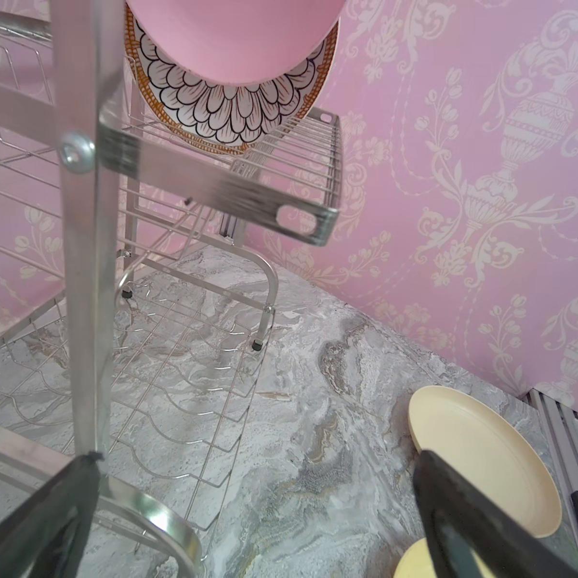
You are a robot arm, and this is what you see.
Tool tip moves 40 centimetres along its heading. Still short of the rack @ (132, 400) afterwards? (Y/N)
N
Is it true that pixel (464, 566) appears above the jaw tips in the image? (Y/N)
N
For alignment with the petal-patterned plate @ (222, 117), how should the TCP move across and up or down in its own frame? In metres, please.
0.026 metres left, then 0.082 metres up
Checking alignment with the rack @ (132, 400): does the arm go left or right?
left
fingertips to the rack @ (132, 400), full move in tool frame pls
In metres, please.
0.147 metres left, then 0.209 metres down, then 0.235 metres forward
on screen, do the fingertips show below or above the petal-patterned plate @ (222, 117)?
below
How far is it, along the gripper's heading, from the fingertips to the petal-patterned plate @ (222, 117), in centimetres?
26.7 centimetres
